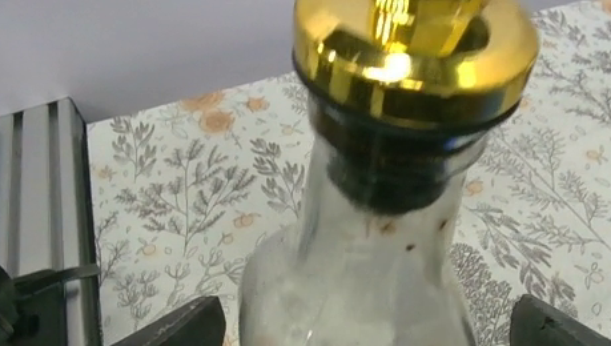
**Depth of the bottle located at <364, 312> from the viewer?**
About 10.9 cm.

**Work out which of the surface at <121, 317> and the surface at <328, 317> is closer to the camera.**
The surface at <328, 317>, by the look of it.

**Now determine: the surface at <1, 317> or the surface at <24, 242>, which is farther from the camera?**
The surface at <24, 242> sits farther back.

